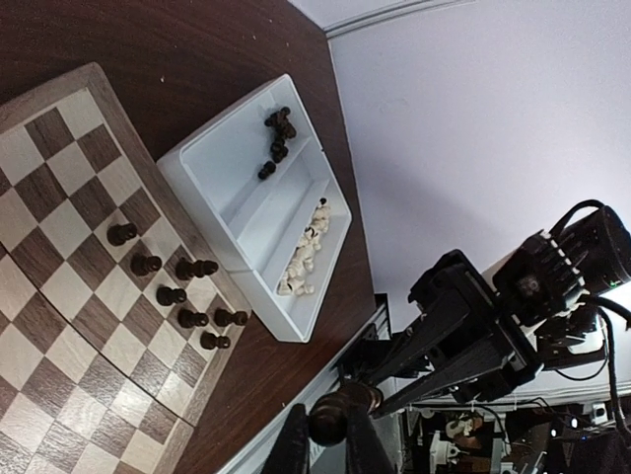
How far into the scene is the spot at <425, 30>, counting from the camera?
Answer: approximately 680 millimeters
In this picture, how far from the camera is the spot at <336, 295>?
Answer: approximately 594 millimeters
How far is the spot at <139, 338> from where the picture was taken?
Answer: approximately 219 millimeters
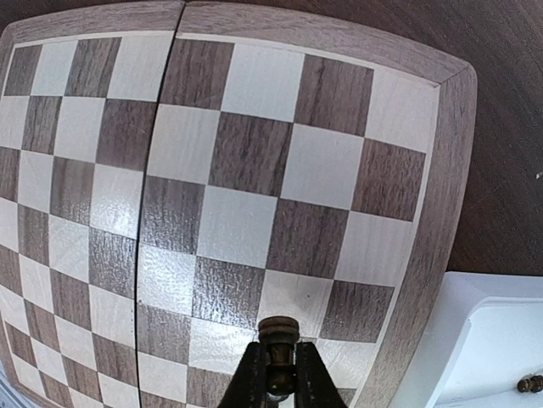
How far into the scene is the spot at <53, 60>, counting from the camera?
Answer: approximately 109 millimeters
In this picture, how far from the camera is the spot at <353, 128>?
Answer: approximately 112 millimeters
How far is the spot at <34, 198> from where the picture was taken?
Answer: approximately 118 millimeters
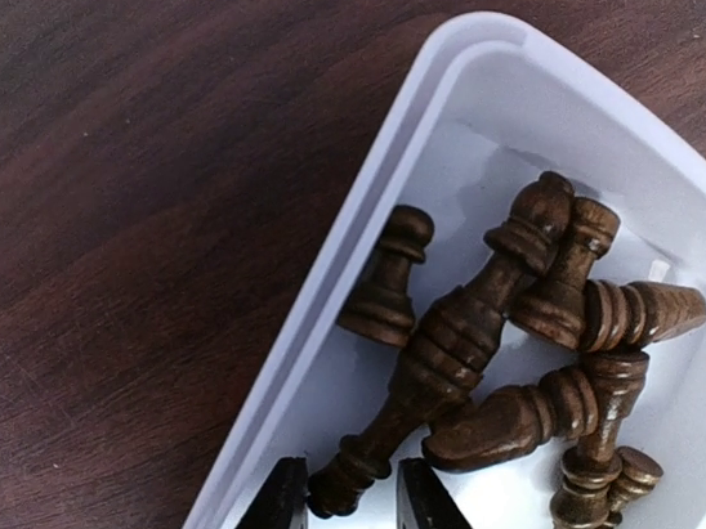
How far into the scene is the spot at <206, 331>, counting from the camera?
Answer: approximately 99 millimeters
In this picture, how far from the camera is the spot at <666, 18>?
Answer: approximately 96 millimeters
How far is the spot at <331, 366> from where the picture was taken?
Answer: approximately 96 millimeters
